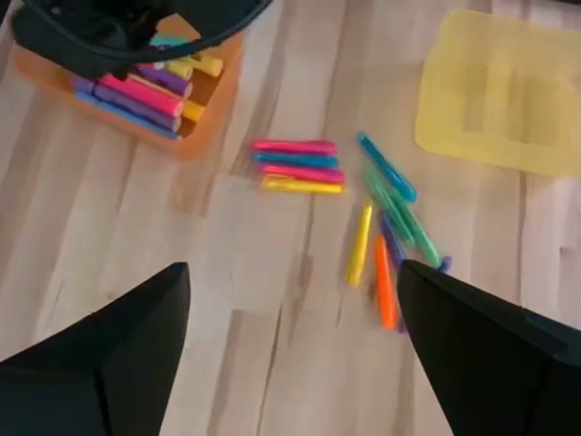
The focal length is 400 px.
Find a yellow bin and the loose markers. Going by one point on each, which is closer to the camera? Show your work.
Yellow bin: at (529, 90), depth: about 42.6 cm
Loose markers: at (384, 281), depth: about 37.5 cm
Depths: 37.5 < 42.6
Closer: loose markers
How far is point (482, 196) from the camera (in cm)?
40.0
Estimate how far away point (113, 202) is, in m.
0.39
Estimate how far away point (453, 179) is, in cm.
40.4
